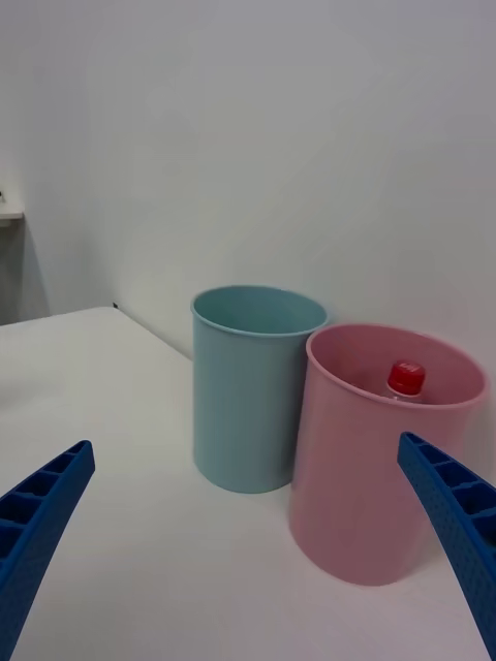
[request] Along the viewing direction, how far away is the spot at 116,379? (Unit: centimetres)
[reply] 71.7
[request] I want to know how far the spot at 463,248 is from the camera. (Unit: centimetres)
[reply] 38.7
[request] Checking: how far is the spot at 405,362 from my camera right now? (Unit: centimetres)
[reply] 43.3
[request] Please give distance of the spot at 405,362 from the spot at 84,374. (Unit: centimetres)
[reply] 54.3
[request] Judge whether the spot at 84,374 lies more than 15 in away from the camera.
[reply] yes
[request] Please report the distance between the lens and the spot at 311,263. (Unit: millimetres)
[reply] 530
